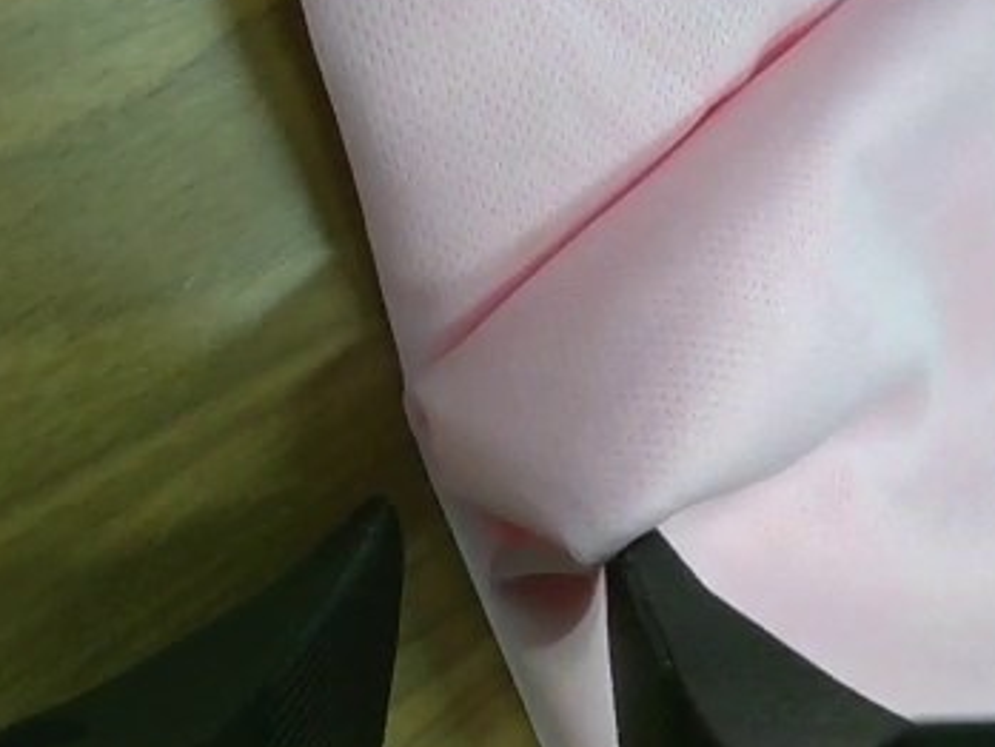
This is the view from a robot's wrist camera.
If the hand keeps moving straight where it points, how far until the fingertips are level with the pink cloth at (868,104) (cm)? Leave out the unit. 5.0
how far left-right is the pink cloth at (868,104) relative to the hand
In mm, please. 52 to the right
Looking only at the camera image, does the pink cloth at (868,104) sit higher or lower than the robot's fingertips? higher
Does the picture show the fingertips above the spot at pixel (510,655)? yes
